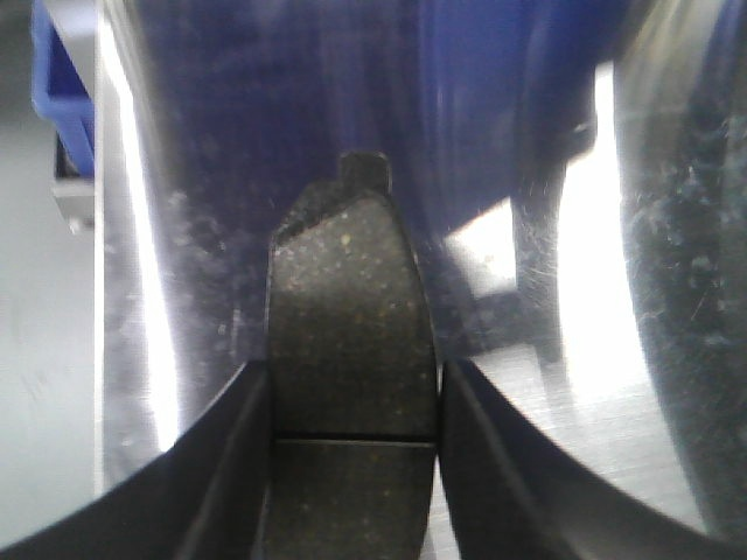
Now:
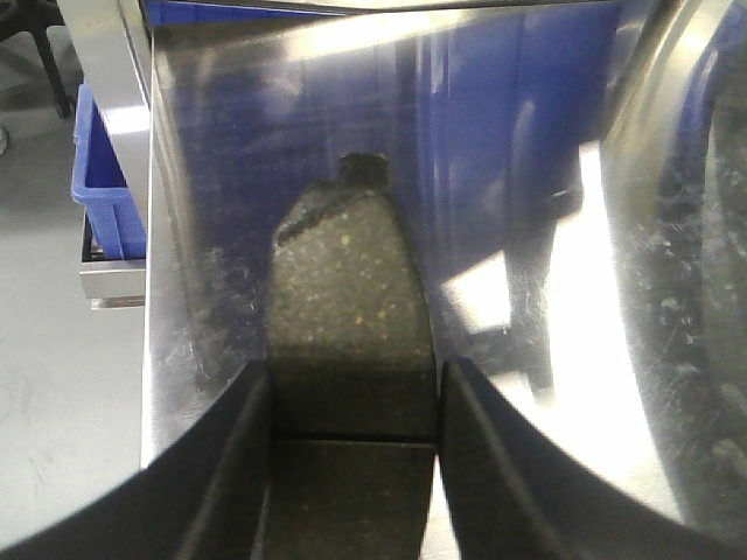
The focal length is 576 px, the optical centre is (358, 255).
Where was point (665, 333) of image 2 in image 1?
[694, 297]
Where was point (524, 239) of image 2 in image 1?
[534, 183]
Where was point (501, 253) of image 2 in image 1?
[508, 201]
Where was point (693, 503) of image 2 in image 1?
[713, 494]
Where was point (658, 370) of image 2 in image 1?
[683, 341]
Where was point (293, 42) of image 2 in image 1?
out of view
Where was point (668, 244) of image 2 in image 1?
[704, 190]
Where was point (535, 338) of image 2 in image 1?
[544, 304]
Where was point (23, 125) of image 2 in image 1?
out of view
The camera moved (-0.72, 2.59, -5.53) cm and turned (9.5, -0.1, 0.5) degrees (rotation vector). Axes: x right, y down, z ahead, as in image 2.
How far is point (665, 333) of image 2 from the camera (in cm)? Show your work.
Same point in image 1: (694, 297)
Lens distortion: small
Corrected for the turn = (694, 297) rotated by (-9.5, 0.1, -0.5) degrees = (705, 392)
Parallax in y = 392 - 333 = 59 px
Pixels from centre = 392 - 255 = 137 px
Depth = (focal length * move down - pixels from centre * move ahead) / parallax = (576 * 2.59 - 137 * (-5.53)) / 59 = (1491.84 - (-757.61)) / 59 = 2249.45 / 59 = 38.1 cm
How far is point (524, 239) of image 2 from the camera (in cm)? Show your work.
Same point in image 1: (534, 183)
Lens distortion: small
Corrected for the turn = (534, 183) rotated by (-9.5, 0.1, -0.5) degrees = (534, 277)
Parallax in y = 277 - 239 = 38 px
Pixels from centre = 277 - 255 = 22 px
Depth = (focal length * move down - pixels from centre * move ahead) / parallax = (576 * 2.59 - 22 * (-5.53)) / 38 = (1491.84 - (-121.66)) / 38 = 1613.5 / 38 = 42.5 cm
